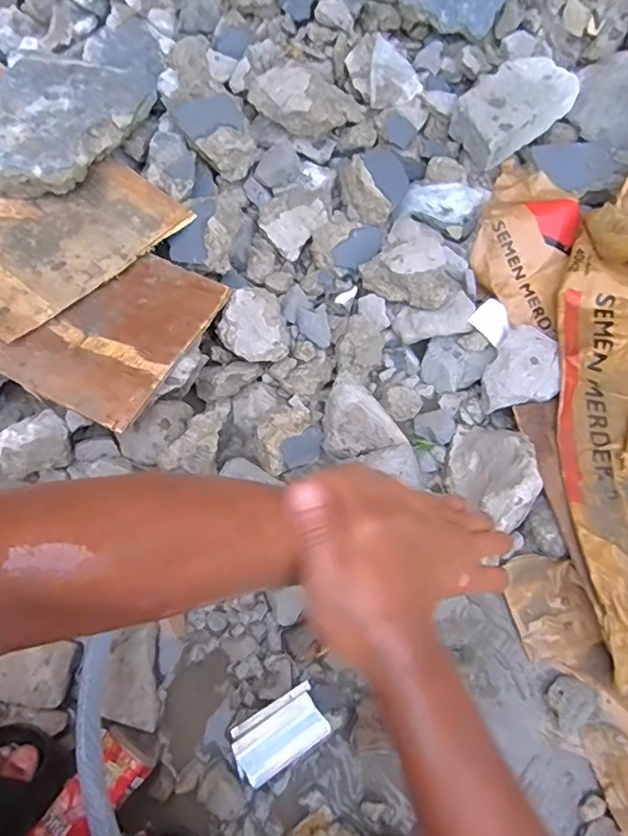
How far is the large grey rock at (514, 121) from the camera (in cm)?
76.8
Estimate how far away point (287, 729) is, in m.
0.501
